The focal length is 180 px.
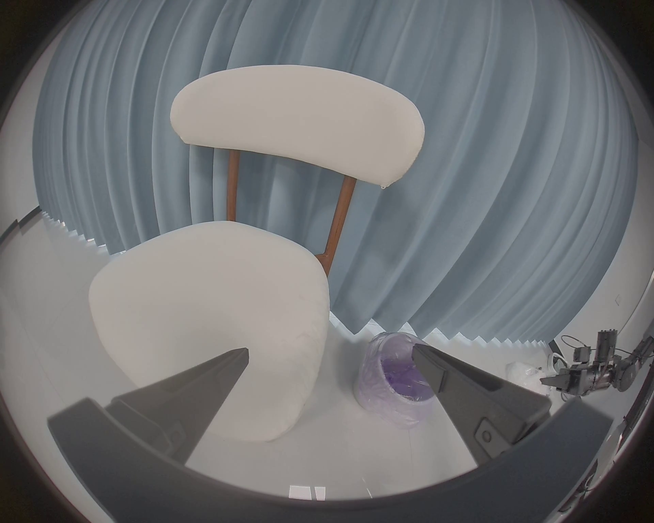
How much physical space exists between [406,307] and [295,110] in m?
0.713

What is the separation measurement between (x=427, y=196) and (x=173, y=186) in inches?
29.21

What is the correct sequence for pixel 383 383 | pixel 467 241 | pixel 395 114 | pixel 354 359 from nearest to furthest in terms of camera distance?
1. pixel 395 114
2. pixel 383 383
3. pixel 467 241
4. pixel 354 359

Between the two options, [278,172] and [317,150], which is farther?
[278,172]

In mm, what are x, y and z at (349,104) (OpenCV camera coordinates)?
(34, -233, 207)

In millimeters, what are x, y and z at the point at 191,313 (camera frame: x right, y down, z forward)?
(-181, 70, 195)

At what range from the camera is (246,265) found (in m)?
0.299

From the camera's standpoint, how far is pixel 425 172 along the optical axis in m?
0.379

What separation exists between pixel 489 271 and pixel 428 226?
0.304 meters

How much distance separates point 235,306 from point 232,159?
35.8 cm

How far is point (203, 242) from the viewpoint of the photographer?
311 millimetres

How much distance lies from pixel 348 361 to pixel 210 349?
1.956 feet

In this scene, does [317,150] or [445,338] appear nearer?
[317,150]

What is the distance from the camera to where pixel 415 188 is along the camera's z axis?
0.412 metres

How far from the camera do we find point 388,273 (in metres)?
0.535

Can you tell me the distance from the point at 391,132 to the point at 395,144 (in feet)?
0.059

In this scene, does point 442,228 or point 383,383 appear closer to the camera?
point 383,383

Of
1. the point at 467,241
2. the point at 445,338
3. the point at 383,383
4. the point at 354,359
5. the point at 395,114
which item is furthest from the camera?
the point at 445,338

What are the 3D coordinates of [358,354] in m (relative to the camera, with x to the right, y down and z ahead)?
(0.131, 0.386, 0.674)

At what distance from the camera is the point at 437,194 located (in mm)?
377

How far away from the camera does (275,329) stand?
215mm

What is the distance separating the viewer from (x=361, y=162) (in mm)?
260

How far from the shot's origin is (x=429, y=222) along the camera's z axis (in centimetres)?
52.2
